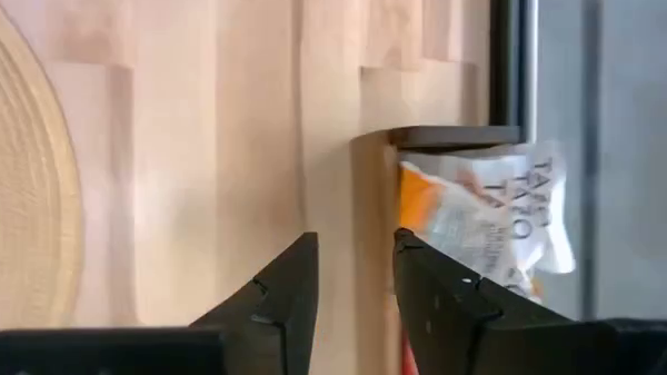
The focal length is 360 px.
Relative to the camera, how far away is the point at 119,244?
19.4 cm

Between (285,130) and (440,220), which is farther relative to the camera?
(285,130)

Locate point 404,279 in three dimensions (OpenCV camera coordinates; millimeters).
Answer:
(18, 24, 95)

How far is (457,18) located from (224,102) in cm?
16.7

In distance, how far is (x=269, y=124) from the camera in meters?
0.215

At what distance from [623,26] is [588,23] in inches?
1.41

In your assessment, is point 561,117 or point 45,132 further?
point 561,117

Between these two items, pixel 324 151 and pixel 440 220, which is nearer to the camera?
pixel 440 220

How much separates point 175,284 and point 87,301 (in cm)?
4.4

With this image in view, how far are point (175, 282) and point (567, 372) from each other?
20.1 centimetres

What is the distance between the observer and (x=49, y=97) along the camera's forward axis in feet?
0.594

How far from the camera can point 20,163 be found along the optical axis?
0.178 metres

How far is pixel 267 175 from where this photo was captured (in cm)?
21.5

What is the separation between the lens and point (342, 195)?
22.8cm

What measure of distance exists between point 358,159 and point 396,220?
0.050 m

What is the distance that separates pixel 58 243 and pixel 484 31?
29.1 cm

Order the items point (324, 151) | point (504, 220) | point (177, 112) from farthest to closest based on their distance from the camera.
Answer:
point (324, 151) > point (177, 112) > point (504, 220)

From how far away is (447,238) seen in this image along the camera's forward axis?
184 mm

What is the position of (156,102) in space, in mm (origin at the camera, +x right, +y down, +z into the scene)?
(-98, -47, 198)

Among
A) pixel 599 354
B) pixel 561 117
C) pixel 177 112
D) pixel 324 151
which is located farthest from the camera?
pixel 561 117

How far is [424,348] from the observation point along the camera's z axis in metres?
0.083

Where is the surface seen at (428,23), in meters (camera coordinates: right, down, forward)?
(0.063, -0.109, 0.242)

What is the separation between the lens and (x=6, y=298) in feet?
0.581
